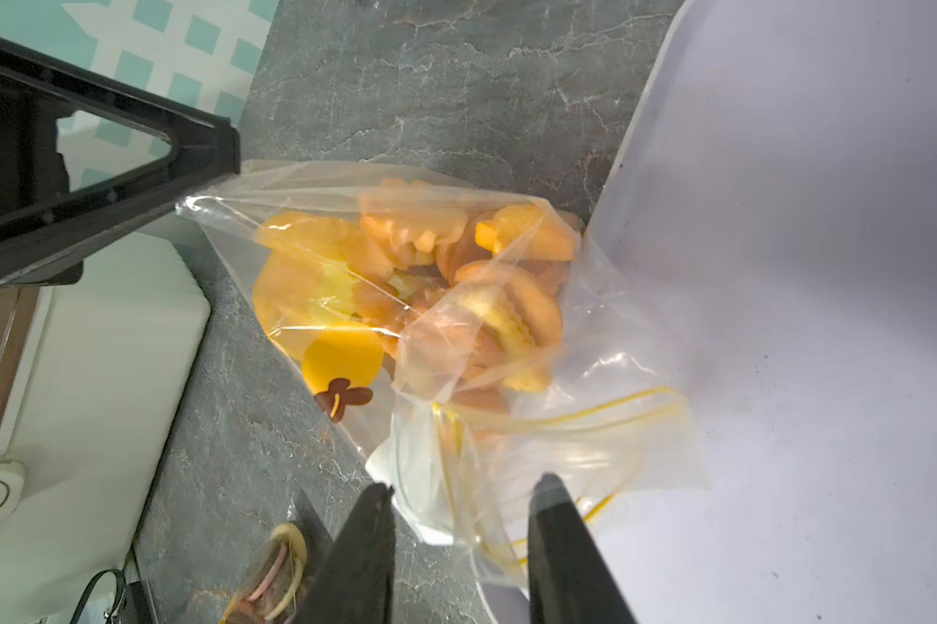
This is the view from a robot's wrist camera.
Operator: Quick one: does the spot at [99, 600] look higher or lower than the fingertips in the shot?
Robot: Lower.
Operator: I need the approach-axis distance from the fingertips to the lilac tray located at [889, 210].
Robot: 0.080 m.
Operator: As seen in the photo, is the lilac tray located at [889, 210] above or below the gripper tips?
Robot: Above.
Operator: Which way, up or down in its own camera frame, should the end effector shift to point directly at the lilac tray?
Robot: Up.
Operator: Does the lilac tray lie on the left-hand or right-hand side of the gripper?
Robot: Right.
